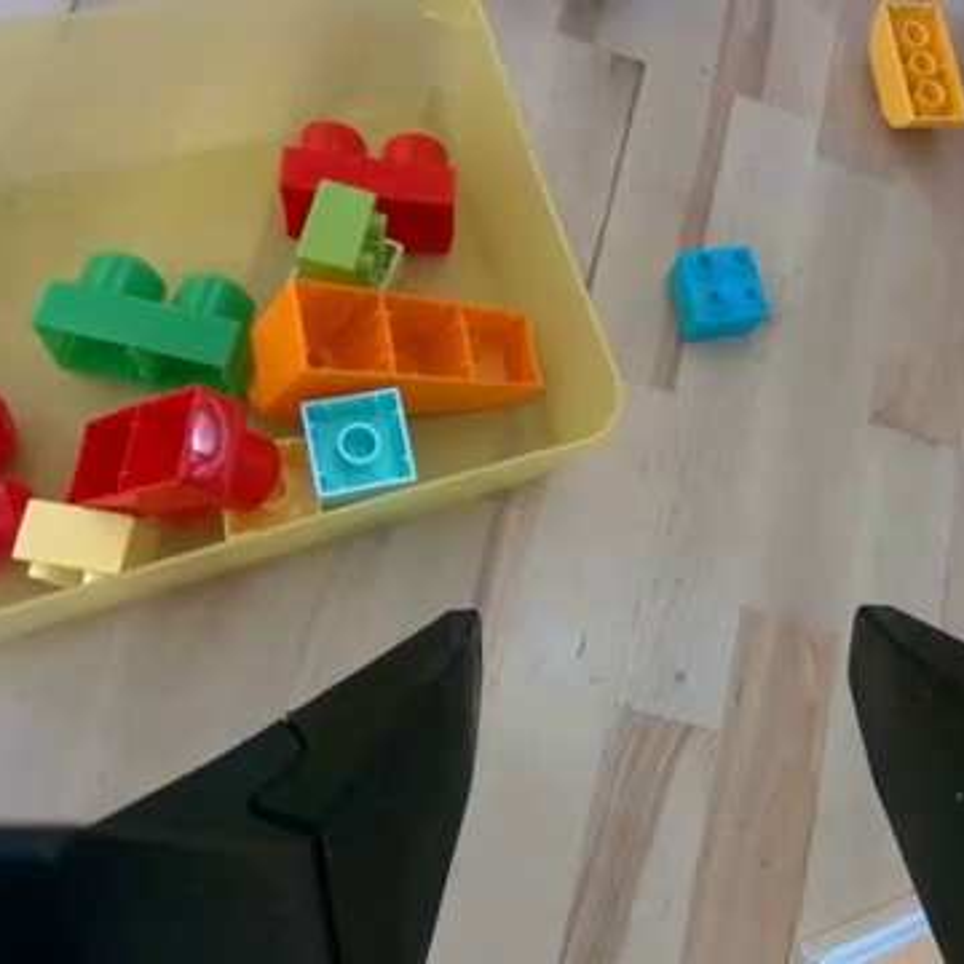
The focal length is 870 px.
**Question:** When the green block at pixel (121, 336) is moved to the small blue block at pixel (354, 424), does it go right or left in the photo?
**Answer:** Right

**Question:** moving the gripper 5 inches forward: do the fingertips end up short of the green block at pixel (121, 336)?
**Answer:** Yes

